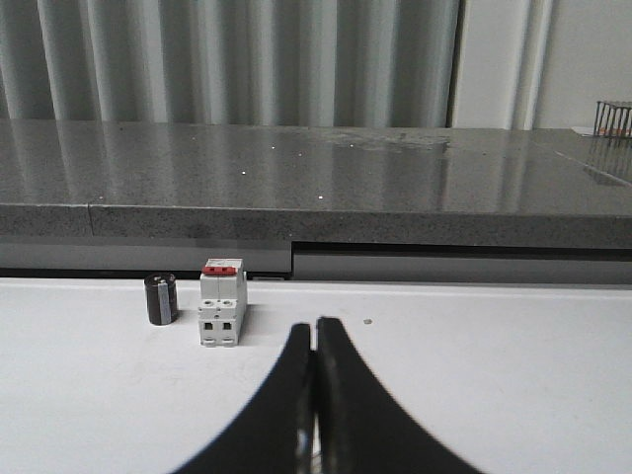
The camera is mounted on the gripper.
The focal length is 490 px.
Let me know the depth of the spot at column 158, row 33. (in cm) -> Somewhere near 104.8 cm.
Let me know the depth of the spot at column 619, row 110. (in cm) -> Somewhere near 98.0 cm.
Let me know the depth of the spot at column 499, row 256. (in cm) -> Somewhere near 57.4 cm.
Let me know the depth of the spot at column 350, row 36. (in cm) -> Somewhere near 106.0 cm.
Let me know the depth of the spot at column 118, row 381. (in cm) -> Somewhere near 41.1 cm.
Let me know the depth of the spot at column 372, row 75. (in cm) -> Somewhere near 108.5 cm.
